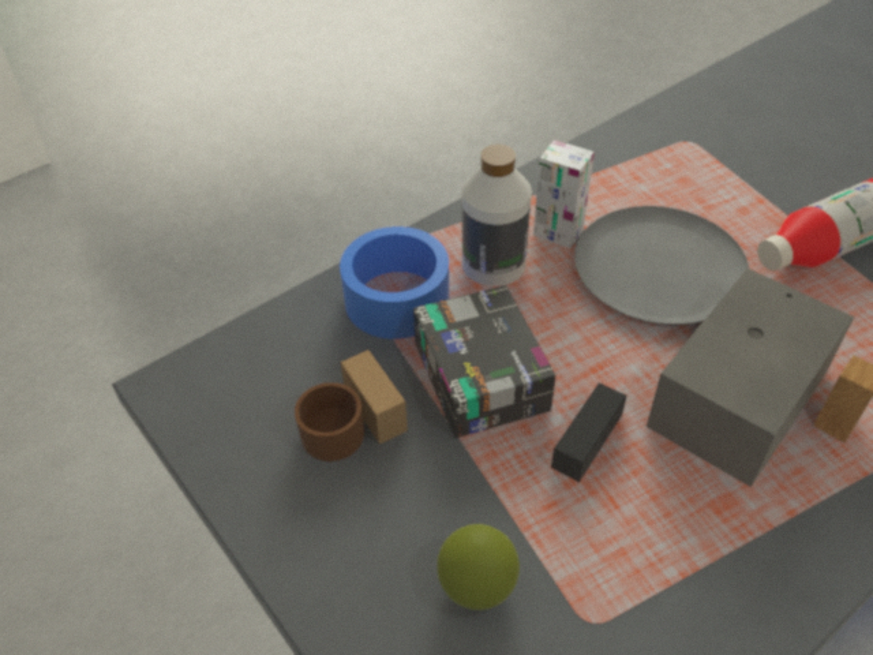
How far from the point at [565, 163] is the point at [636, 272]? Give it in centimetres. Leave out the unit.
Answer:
12.6
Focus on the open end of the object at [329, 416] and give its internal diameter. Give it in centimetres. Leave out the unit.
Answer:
4.6
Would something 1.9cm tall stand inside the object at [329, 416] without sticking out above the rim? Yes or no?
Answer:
yes
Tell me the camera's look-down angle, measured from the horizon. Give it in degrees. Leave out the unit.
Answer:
48
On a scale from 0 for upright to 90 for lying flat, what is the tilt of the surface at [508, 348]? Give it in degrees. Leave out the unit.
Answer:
90
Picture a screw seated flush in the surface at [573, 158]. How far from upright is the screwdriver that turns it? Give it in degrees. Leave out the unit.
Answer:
0
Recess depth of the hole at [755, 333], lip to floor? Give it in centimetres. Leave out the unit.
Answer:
0.3
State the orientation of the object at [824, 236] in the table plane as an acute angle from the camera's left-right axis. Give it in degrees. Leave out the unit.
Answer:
29
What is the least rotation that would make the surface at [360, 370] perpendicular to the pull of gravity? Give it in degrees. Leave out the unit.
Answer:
0
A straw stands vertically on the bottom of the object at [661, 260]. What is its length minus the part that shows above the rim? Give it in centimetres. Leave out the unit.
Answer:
0.9
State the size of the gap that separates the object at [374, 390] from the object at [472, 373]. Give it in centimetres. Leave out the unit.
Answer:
3.4
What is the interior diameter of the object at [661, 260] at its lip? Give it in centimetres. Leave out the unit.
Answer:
16.1
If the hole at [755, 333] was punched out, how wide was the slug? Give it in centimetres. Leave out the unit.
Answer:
1.2
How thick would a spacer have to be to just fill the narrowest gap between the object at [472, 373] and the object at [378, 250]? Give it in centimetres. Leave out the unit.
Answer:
1.0
